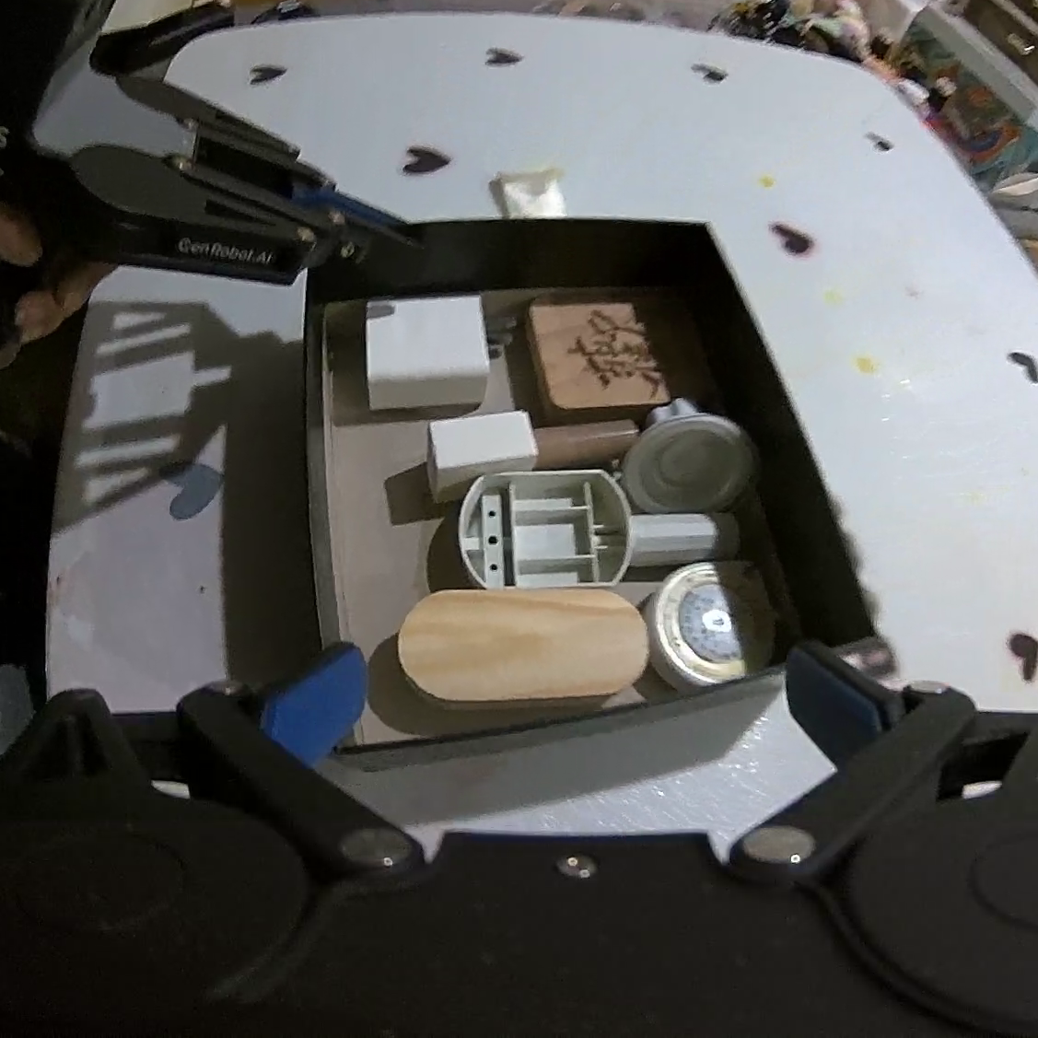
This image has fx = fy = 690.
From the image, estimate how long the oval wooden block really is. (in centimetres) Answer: I'd guess 9.0 centimeters.
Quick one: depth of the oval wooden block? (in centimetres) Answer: Somewhere near 23.4 centimeters.
